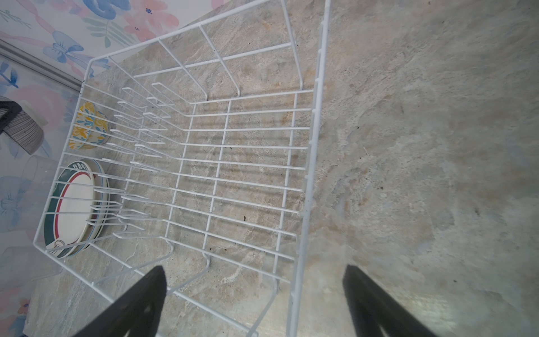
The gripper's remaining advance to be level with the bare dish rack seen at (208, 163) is 244 millimetres.
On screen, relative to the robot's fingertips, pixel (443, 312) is lower.
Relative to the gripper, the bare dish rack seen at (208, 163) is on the left.
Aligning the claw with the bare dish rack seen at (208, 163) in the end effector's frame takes 79 millimetres left and 56 millimetres down.
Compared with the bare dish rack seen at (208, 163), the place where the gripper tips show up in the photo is lower.
